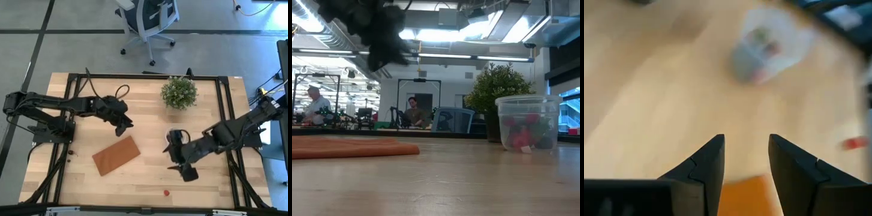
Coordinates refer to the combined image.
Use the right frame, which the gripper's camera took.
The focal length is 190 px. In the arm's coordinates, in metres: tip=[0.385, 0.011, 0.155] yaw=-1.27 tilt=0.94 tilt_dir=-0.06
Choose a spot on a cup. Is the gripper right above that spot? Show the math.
Cup: pixel (767, 44)
Spot straight below the gripper: (682, 183)
Error right in the picture: about 0.106 m
Error up in the picture: about 0.224 m
Picture right, in the arm's axes = (cos(yaw), sin(yaw)) = (cos(-1.27), sin(-1.27)) = (0.296, -0.955)
Picture up, in the arm's axes = (-sin(yaw), cos(yaw)) = (0.955, 0.296)
Move = error right * picture right + error up * picture up = 0.106 * (0.296, -0.955) + 0.224 * (0.955, 0.296) = (0.245, -0.035) m
Goal = tip + move = (0.385, 0.011) + (0.245, -0.035) = (0.630, -0.024) m
Distance to move = sqrt(0.245^2 + (-0.035)^2) = 0.247 m
Lined up (within 0.02 m)? 0.247 >= 0.02, so no
